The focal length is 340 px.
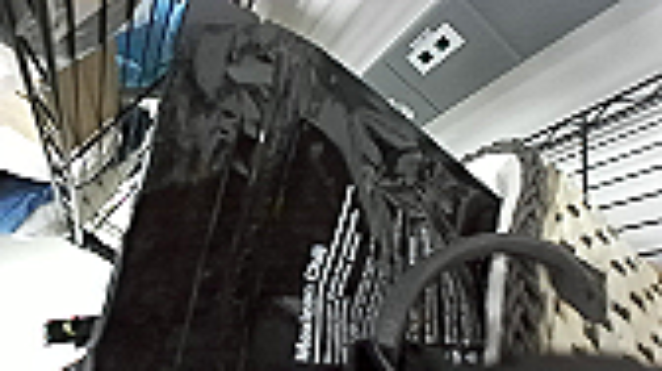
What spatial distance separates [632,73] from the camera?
1.388 ft

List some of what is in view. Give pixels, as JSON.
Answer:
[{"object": "basket wall", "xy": [581, 226]}, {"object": "snack bag", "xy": [265, 219]}]

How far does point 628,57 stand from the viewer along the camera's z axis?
0.409 metres

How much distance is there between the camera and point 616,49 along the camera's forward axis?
401 mm
